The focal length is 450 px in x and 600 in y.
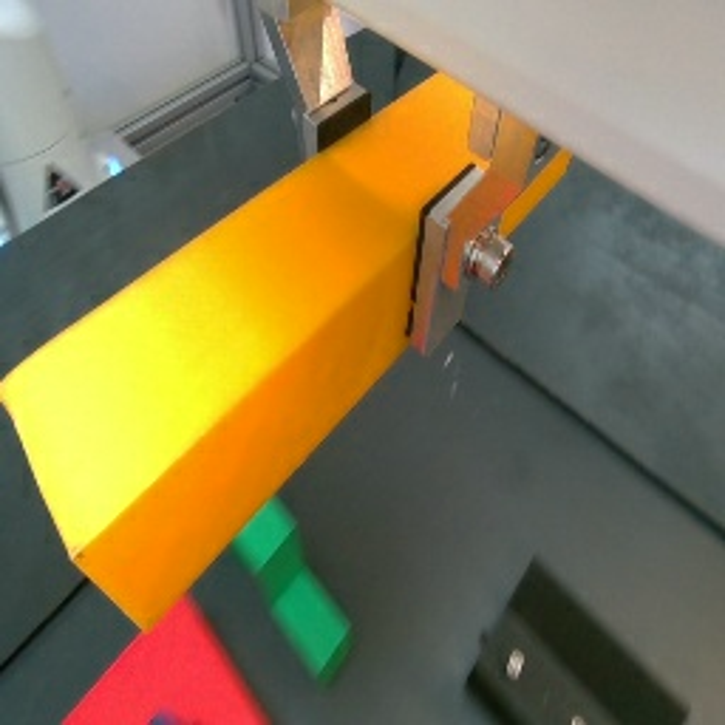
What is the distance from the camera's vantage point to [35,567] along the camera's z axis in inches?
14.05

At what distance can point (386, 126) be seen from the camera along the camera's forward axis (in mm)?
150

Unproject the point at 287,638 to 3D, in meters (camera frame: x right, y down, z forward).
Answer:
(-0.054, 0.167, 0.359)

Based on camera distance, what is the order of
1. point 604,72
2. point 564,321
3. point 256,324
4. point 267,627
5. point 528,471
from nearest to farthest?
1. point 604,72
2. point 256,324
3. point 267,627
4. point 528,471
5. point 564,321

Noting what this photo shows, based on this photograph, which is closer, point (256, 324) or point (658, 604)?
point (256, 324)

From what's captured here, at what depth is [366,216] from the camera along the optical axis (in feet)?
0.417

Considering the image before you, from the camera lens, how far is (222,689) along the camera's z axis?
11.56 inches

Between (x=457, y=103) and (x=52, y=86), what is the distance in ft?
1.506

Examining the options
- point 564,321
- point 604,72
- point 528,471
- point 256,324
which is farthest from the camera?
point 564,321

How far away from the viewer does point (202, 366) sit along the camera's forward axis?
100mm

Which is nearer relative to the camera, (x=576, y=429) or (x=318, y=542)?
(x=318, y=542)

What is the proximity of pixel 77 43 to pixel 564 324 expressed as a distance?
0.762 metres

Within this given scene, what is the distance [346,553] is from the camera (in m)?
0.394

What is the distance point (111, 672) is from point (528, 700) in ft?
0.980

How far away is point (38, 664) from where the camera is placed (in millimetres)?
352

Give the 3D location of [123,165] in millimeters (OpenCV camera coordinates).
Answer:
(-336, -218, 640)

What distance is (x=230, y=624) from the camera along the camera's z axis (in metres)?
0.365

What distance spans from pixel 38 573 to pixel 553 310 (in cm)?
51.0

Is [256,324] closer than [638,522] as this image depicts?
Yes

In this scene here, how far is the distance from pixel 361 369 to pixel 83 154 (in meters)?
0.501

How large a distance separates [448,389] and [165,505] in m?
0.412

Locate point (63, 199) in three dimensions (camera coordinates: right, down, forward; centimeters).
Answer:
(-31.3, -13.5, 47.4)

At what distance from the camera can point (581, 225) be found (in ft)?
1.488
